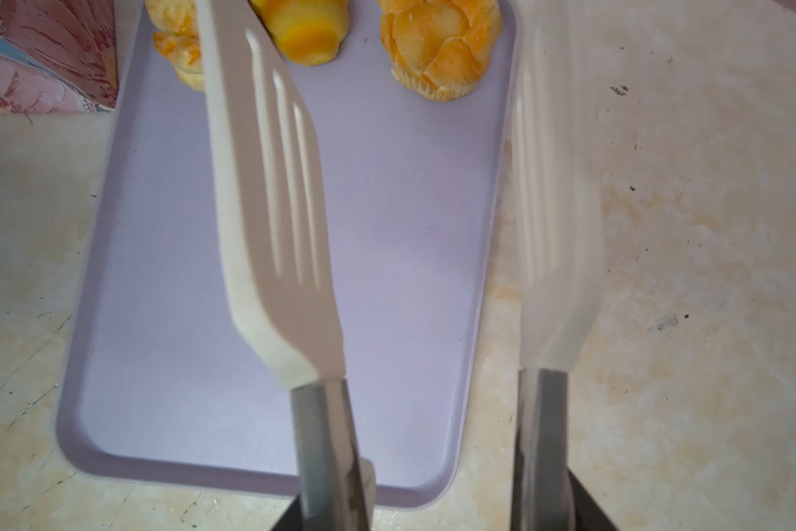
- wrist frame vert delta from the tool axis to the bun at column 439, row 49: Up by 12.0 centimeters
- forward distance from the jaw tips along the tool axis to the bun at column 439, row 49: 19.6 centimeters
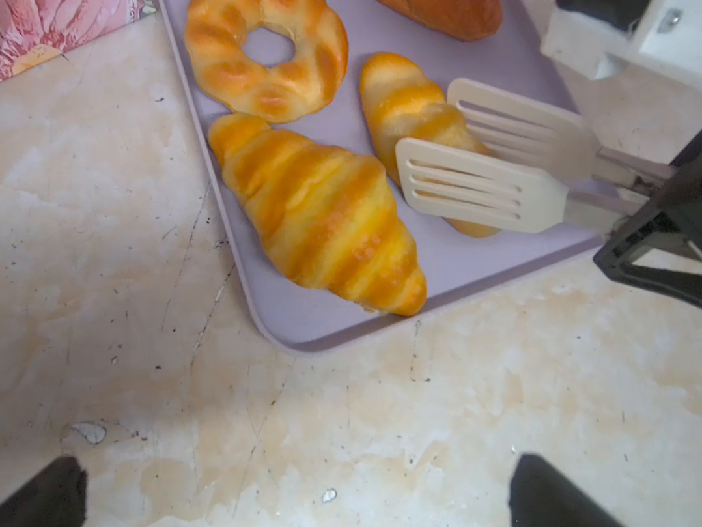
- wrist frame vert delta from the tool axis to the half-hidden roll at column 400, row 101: Up by 3.4 centimeters
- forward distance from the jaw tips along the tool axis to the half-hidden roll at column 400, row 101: 21.3 centimeters
